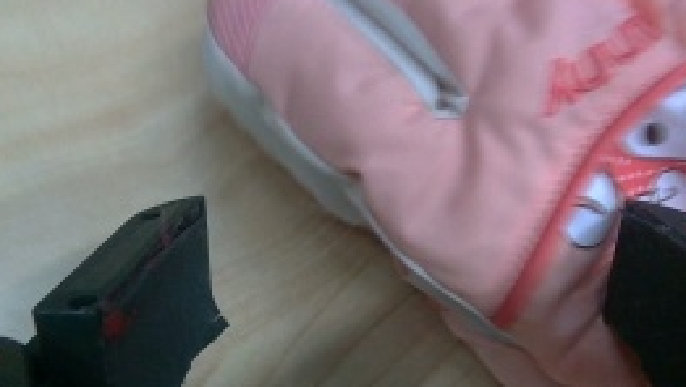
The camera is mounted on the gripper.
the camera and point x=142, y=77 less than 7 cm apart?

No

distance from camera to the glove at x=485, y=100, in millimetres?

94 mm

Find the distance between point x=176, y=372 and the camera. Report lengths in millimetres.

84 mm

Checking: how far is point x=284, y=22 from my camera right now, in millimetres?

109 mm

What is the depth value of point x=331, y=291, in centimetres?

13.1 cm

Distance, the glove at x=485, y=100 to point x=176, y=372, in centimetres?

6.5 cm

